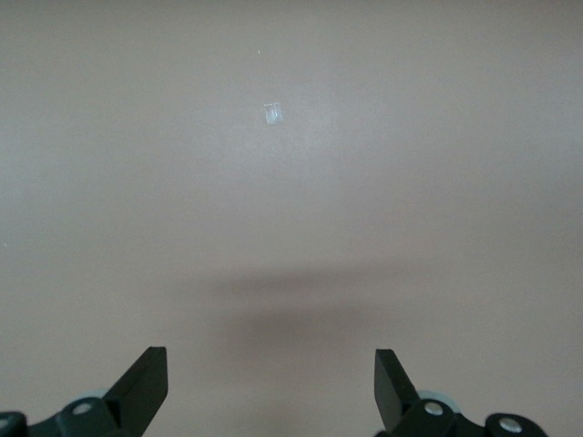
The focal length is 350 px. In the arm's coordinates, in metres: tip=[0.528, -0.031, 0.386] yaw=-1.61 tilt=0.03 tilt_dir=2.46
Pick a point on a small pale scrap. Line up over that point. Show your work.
Small pale scrap: pixel (274, 116)
Going straight down, the gripper lands at: (293, 233)
Gap right in the picture: about -0.024 m
Gap up in the picture: about 0.180 m
Picture right, in the arm's axes = (cos(yaw), sin(yaw)) = (cos(-1.61), sin(-1.61)) = (-0.039, -0.999)
Picture up, in the arm's axes = (-sin(yaw), cos(yaw)) = (0.999, -0.039)
Move = gap right * picture right + gap up * picture up = -0.024 * (-0.039, -0.999) + 0.180 * (0.999, -0.039) = (0.181, 0.017) m
New position = tip + move = (0.528, -0.031) + (0.181, 0.017) = (0.709, -0.014) m
Length of the move = sqrt(0.181^2 + 0.017^2) = 0.182 m
Lined up already (within 0.02 m)? 0.182 >= 0.02, so no
